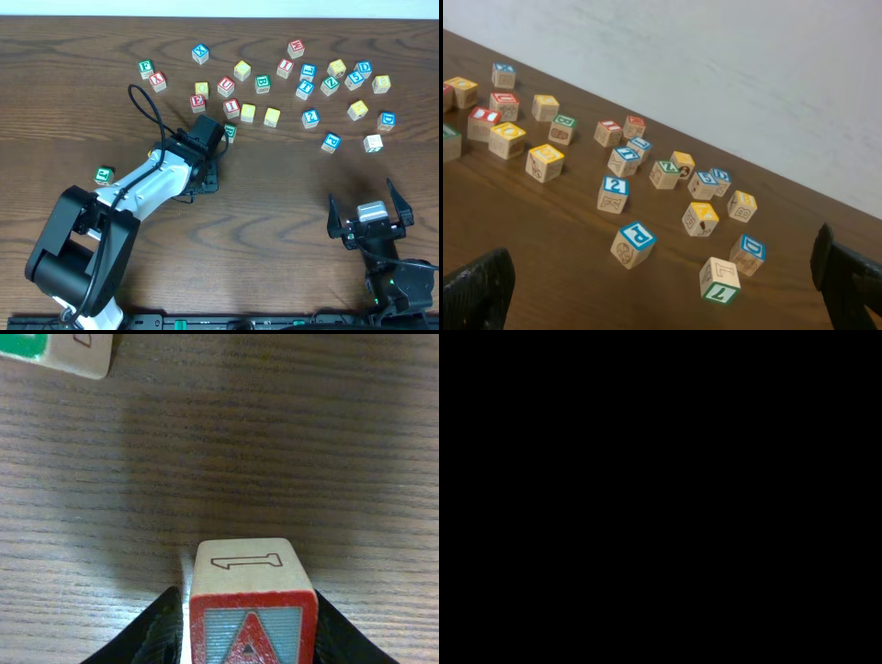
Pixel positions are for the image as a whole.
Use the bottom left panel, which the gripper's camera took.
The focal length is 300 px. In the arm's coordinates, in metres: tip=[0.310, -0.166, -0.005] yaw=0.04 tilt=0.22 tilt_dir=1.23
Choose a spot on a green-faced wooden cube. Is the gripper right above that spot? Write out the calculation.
Green-faced wooden cube: at (80, 357)
Where the gripper would land: (235, 604)
Offset right in the picture ≈ -0.034 m
Offset up in the picture ≈ 0.069 m
Picture right, in the arm's axes = (cos(yaw), sin(yaw)) = (cos(0.04), sin(0.04)) = (0.999, 0.040)
Picture up, in the arm's axes = (-sin(yaw), cos(yaw)) = (-0.040, 0.999)
Move = offset right · picture right + offset up · picture up = -0.034 · (0.999, 0.040) + 0.069 · (-0.040, 0.999) = (-0.037, 0.068) m
Goal = tip + move = (0.310, -0.166) + (-0.037, 0.068) = (0.273, -0.098) m
Distance to move = √((-0.037)² + 0.068²) = 0.077 m
Lined up (within 0.02 m)? 0.077 ≥ 0.02, so no
